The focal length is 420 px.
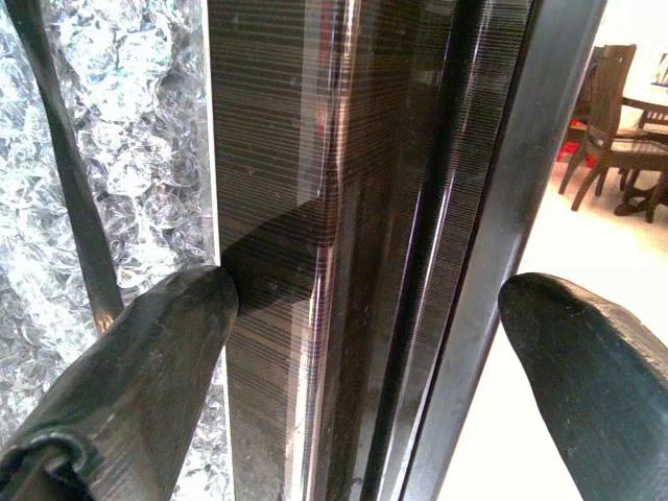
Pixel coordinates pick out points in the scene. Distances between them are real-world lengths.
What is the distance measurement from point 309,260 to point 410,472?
0.12 meters

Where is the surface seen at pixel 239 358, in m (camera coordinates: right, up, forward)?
(-0.025, -0.030, 0.110)

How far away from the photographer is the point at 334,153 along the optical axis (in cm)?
7.6

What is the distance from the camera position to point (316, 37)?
6.8 centimetres

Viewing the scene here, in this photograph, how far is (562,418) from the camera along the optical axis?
7.6cm

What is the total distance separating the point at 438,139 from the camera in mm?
108

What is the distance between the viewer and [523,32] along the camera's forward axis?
91 mm

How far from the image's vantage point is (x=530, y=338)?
0.287 feet

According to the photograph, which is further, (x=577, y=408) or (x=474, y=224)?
(x=474, y=224)

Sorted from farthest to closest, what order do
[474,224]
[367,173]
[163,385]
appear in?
[474,224]
[367,173]
[163,385]

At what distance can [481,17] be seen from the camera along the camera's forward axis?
0.303ft

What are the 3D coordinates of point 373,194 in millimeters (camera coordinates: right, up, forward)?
(9, 11, 93)

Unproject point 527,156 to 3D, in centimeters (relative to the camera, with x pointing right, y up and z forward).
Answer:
(4.6, 2.1, 10.0)

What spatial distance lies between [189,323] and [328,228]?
31 millimetres

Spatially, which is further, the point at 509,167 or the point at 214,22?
the point at 509,167

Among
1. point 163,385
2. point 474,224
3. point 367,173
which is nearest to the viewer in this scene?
point 163,385

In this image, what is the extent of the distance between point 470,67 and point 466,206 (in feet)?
0.11

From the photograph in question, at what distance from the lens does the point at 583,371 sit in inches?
2.76

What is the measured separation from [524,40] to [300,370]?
91mm

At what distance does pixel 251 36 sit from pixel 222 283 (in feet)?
0.16

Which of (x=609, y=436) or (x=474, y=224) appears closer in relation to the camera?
(x=609, y=436)

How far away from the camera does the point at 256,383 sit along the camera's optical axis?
0.11 m
